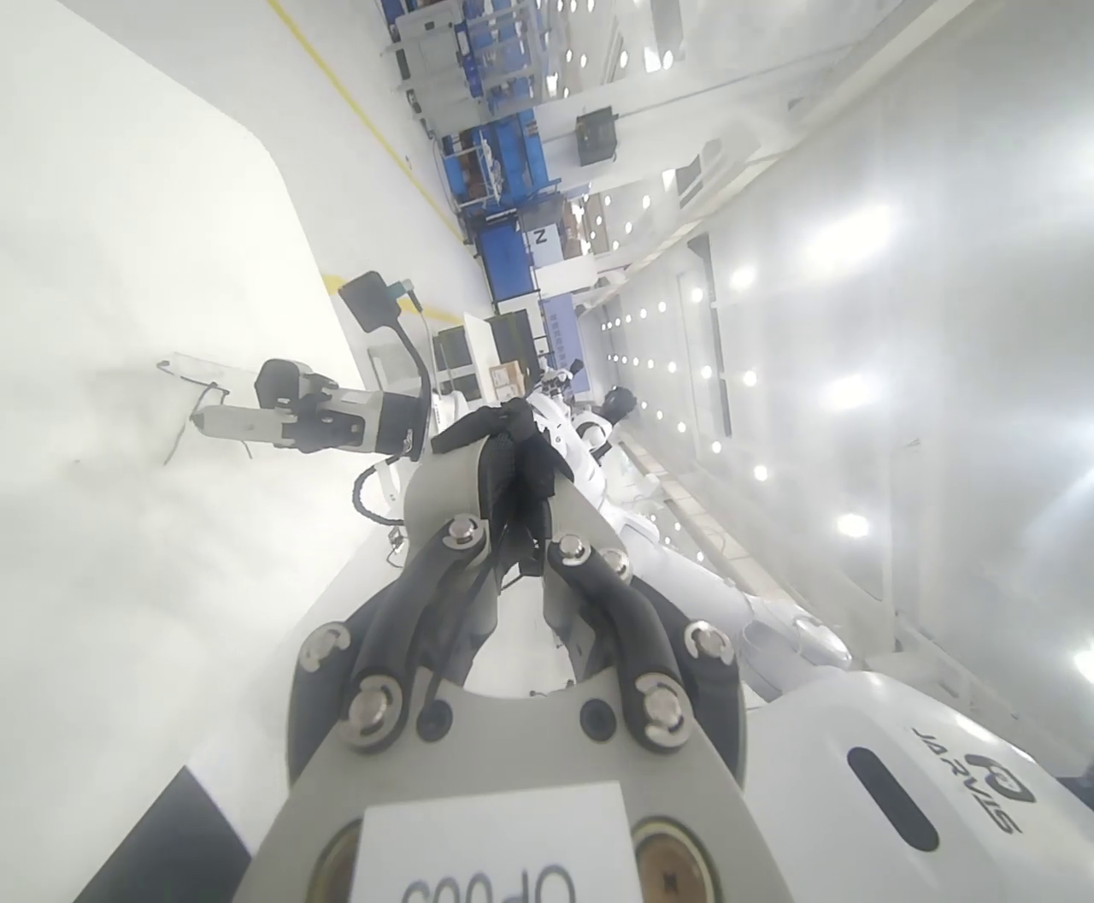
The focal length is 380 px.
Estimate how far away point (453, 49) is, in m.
3.875
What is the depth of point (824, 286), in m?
4.028
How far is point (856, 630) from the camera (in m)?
4.510
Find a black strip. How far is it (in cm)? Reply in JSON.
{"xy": [906, 817], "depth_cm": 28.9}
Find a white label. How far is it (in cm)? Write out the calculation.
Position in the image: (560, 845)
Opposite edges: (361, 842), (631, 842)
Size in the image = 631 - 361 = 270 px
Actual size ~ 3.4 cm
Distance = focal length * actual size / size in the image = 380 * 3.4 / 270 = 4.8 cm
